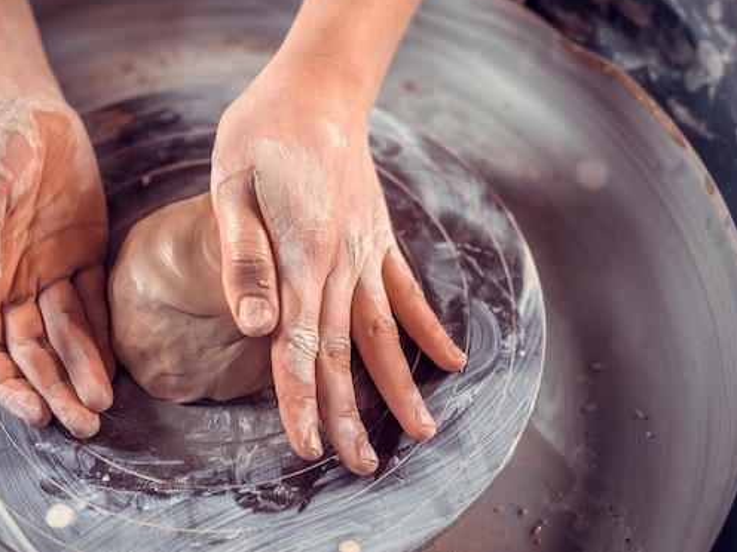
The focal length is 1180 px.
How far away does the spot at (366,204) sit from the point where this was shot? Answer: 55 cm
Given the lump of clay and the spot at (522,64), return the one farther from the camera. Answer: The spot at (522,64)
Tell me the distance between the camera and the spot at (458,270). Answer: 57 cm
